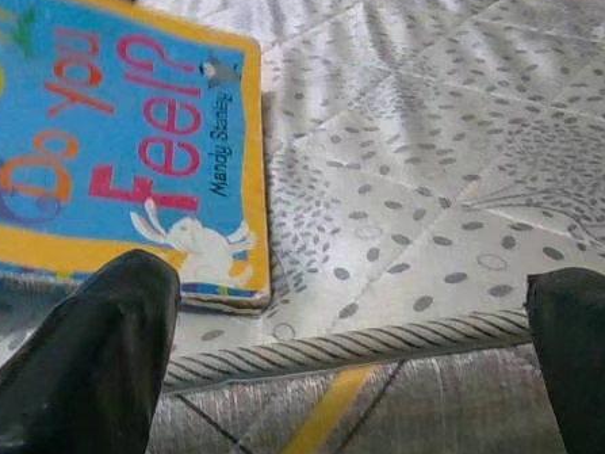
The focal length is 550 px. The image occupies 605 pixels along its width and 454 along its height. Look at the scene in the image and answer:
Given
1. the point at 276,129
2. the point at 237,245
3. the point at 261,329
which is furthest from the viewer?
the point at 276,129

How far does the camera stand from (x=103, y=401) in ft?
0.219

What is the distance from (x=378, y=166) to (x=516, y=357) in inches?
4.79

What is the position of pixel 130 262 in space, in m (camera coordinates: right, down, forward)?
(-0.028, 0.006, 0.091)

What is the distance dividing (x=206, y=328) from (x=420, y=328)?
77mm

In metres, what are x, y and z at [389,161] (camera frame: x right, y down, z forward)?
(0.043, -0.032, 0.278)

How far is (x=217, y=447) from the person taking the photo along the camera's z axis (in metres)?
0.181

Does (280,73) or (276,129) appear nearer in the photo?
(276,129)

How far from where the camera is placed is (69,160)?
0.229 metres

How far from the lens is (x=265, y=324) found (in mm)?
202

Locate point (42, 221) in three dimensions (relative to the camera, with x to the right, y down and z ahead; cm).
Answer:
(-9.7, -0.2, 20.8)

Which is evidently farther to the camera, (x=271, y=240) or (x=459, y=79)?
(x=459, y=79)

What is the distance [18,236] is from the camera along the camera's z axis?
20.1cm

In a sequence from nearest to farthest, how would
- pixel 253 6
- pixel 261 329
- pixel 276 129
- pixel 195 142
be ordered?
pixel 261 329 < pixel 195 142 < pixel 276 129 < pixel 253 6

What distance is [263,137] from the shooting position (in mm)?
307

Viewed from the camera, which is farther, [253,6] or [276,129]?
[253,6]

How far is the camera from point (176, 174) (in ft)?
0.809

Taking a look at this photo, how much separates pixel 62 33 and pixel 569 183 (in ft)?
0.804

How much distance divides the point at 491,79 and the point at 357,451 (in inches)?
9.69

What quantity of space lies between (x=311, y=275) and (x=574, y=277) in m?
0.134

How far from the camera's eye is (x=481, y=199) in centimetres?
24.8

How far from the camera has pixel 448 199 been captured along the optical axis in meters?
0.250

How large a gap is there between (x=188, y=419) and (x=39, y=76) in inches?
6.48
